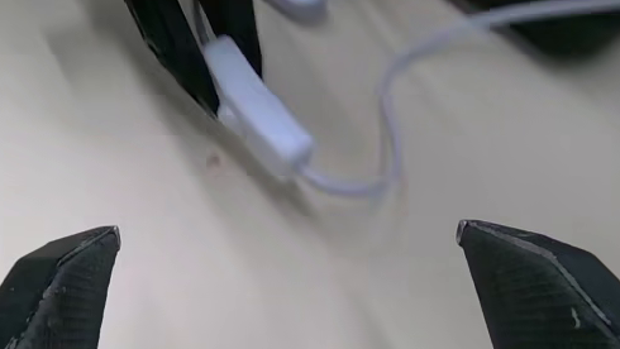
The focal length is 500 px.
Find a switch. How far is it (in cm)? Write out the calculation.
Location: (260, 120)
Edges: (202, 51), (299, 170)
Size in the image = sqrt((299 - 202)**2 + (170 - 51)**2) = 154 px
Real size ~ 6.2 cm
Distance = focal length * real size / size in the image = 500 * 6.2 / 154 = 20.1 cm
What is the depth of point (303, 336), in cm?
19.9
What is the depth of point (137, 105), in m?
0.24
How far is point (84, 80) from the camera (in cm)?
23.8
